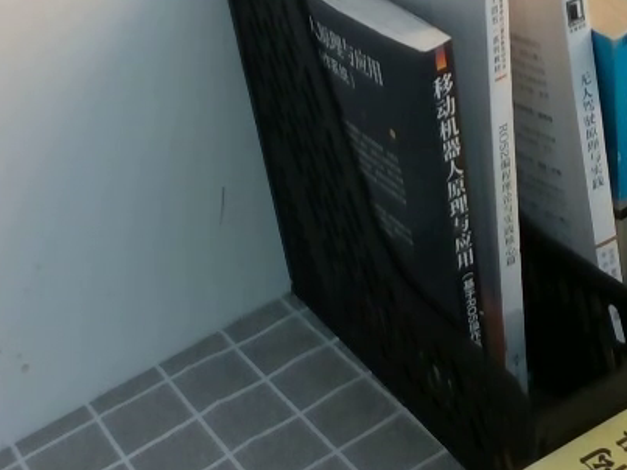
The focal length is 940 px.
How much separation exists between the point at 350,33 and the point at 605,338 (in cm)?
20.9

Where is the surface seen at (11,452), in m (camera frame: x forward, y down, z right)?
(0.579, 0.133, -0.184)

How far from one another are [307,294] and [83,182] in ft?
0.59

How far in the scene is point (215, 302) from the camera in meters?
0.63

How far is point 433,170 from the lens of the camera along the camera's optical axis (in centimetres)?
41.0

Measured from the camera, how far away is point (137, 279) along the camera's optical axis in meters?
0.59

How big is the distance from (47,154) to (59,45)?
2.36 inches

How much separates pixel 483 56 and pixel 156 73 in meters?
0.22

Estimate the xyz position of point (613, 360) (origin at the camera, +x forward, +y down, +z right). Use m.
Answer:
(0.484, 0.065, 0.156)

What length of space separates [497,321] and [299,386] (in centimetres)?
16.6

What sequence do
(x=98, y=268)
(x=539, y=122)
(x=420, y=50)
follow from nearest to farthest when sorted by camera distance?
(x=420, y=50) → (x=539, y=122) → (x=98, y=268)

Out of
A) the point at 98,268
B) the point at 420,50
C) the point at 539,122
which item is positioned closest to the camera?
the point at 420,50

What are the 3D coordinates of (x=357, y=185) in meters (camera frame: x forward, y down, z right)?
(0.484, -0.025, 0.022)

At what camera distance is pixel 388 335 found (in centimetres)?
53.4

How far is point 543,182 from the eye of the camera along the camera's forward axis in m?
0.48

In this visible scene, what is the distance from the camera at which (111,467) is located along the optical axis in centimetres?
55.6

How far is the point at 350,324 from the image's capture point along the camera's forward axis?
585 mm

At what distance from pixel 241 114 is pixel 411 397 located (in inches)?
7.88

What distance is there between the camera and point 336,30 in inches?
16.72

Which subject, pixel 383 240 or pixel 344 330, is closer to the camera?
pixel 383 240

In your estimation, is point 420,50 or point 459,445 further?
point 459,445

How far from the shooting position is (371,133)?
1.455ft

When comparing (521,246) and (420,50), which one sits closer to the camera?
(420,50)
